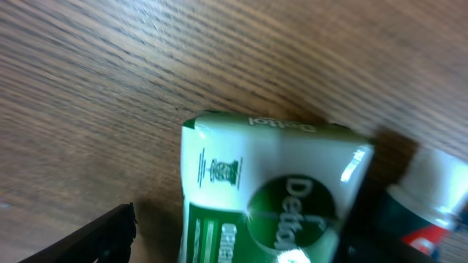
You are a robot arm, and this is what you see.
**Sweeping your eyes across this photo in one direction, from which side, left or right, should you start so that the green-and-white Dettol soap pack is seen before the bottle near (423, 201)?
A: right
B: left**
B

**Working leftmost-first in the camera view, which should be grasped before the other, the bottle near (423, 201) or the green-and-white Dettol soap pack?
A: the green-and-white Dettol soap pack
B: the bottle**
A

